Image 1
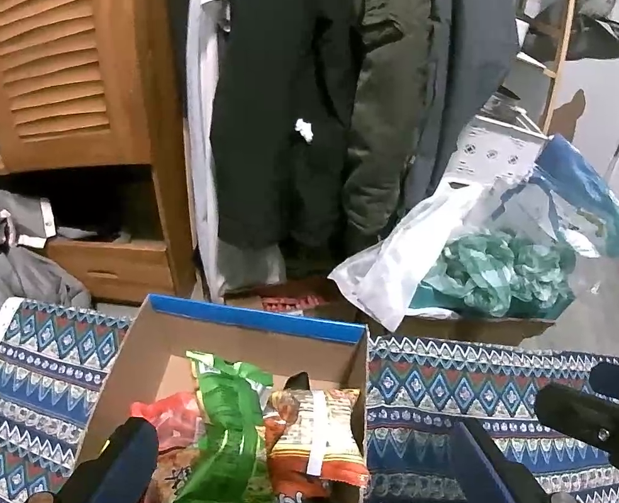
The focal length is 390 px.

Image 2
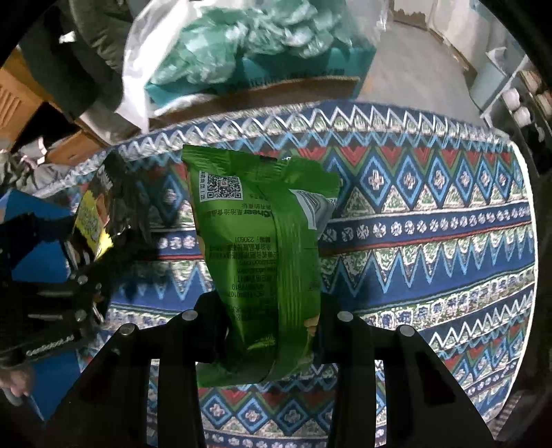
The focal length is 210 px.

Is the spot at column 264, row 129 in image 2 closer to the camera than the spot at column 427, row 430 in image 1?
yes
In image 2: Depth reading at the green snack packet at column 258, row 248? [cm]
7.8
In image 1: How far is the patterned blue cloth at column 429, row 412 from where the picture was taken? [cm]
39.8
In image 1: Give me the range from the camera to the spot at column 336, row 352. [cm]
38.4
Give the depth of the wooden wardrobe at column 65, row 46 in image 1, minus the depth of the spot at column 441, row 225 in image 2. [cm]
35.6
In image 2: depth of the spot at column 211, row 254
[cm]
7.7
